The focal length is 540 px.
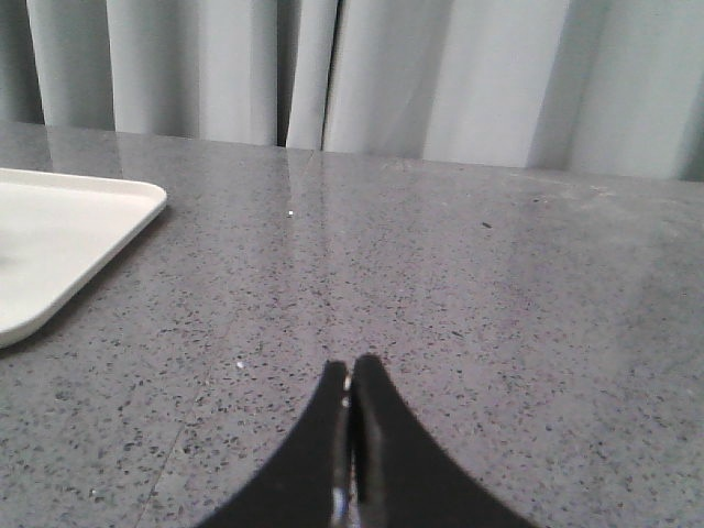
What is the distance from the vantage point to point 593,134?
63.0cm

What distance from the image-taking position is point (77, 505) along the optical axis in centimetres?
18.5

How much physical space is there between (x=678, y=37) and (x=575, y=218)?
10.04 inches

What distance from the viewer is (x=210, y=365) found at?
0.258 metres

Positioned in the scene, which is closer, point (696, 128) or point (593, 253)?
point (593, 253)

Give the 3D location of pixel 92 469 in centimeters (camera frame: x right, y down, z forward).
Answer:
(-9.3, 8.0, 20.0)

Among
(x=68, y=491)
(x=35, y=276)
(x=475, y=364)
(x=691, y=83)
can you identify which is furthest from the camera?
(x=691, y=83)

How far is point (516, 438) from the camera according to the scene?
230 millimetres

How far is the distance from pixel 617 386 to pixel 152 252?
285 mm

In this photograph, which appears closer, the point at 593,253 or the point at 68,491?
the point at 68,491

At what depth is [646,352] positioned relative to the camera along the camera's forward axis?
0.970ft

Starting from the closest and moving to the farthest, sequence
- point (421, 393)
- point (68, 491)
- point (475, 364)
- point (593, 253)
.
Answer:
point (68, 491) → point (421, 393) → point (475, 364) → point (593, 253)

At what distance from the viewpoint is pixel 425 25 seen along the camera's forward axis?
590mm

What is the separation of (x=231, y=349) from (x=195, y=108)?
44.5cm

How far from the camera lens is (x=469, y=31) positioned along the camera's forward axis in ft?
1.930

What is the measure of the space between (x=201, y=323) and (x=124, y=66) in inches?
16.80

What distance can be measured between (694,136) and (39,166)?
672mm

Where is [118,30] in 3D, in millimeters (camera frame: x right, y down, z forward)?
(-245, -235, 580)

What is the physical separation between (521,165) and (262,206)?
32.1 centimetres

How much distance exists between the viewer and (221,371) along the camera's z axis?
254 mm

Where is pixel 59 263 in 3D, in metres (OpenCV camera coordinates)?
(-0.175, 0.007, 0.331)

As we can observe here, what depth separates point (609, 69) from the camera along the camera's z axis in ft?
1.972

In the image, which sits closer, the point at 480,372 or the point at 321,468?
the point at 321,468
